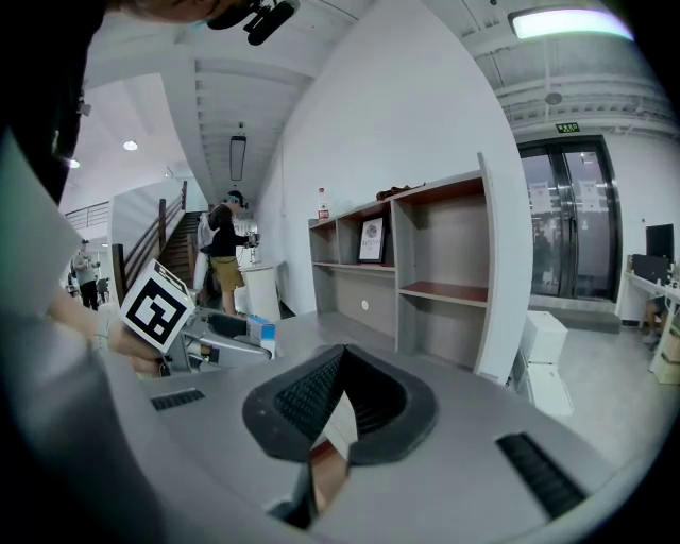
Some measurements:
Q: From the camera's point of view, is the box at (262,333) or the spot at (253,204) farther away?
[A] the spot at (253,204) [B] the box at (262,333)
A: A
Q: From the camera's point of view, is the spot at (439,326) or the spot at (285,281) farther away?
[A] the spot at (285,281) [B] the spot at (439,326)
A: A
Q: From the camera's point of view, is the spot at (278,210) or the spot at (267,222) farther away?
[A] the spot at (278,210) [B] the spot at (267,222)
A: B
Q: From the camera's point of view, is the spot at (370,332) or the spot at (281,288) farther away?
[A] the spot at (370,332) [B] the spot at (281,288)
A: B
